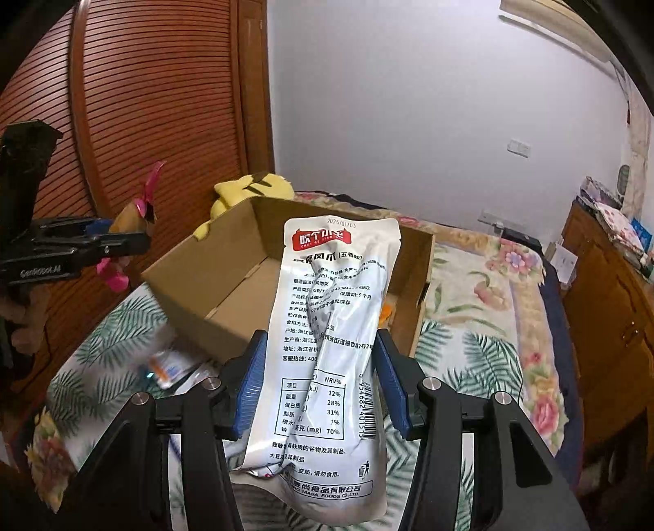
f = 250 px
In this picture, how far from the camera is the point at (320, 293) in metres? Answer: I'd say 0.132m.
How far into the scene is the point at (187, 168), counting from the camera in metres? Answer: Its depth is about 0.821m.
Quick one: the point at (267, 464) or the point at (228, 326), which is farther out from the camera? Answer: Looks like the point at (228, 326).
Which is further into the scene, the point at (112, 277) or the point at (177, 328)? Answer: The point at (177, 328) is more distant.
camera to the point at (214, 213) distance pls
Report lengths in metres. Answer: The point at (214, 213) sits about 0.939m away.
